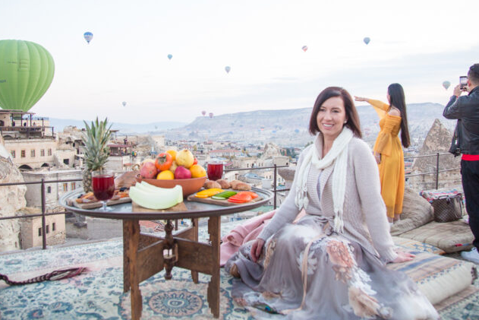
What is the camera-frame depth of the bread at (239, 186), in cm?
268.6
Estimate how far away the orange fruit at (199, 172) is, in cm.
256.6
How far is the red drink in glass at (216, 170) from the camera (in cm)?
284.4
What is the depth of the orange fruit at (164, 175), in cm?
245.5
